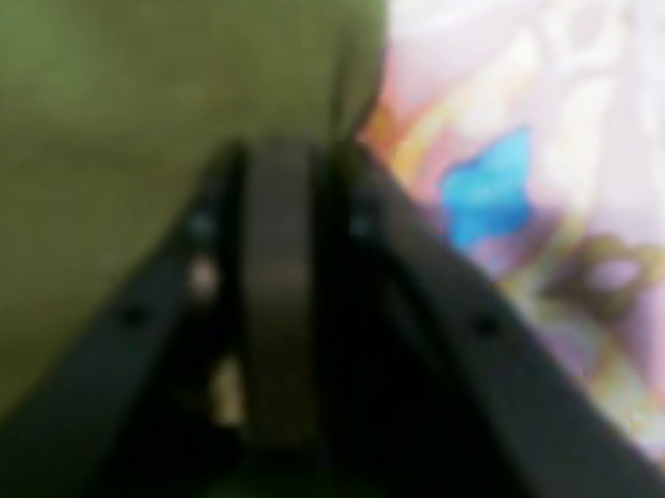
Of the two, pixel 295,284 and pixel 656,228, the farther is pixel 656,228.
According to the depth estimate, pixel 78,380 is 0.075m from the camera.
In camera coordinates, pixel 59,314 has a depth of 0.116m.
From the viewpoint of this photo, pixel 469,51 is 0.115m away.
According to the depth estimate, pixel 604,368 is 0.120m from the camera.
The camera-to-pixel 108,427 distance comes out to 0.068m.
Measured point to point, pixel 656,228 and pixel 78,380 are 0.084m apart.
